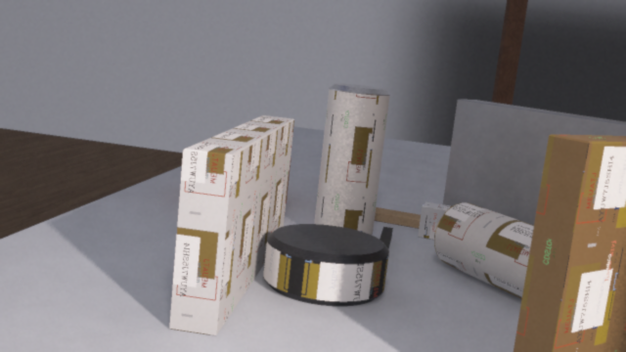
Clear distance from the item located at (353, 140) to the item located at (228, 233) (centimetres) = 4
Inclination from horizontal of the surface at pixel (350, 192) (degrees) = 90
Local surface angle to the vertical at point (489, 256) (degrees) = 3
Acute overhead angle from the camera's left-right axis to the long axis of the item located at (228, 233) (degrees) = 83
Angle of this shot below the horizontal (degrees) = 10
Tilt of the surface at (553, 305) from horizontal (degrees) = 90
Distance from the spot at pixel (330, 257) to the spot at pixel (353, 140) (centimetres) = 17
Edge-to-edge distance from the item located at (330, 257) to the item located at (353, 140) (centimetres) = 8
